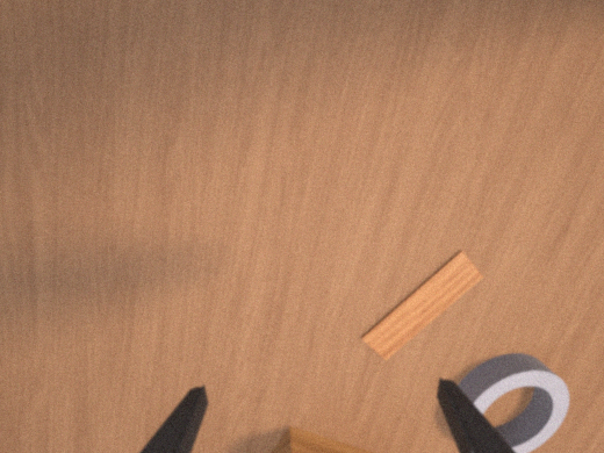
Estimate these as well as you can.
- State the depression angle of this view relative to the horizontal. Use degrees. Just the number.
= 72
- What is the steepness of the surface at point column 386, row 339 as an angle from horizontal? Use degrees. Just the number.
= 0
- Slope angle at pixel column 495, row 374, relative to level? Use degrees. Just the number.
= 89
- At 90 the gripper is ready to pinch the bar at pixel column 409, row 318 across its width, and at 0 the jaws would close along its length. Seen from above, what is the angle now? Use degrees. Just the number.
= 42
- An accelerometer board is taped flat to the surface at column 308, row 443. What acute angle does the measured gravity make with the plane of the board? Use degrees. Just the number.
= 0
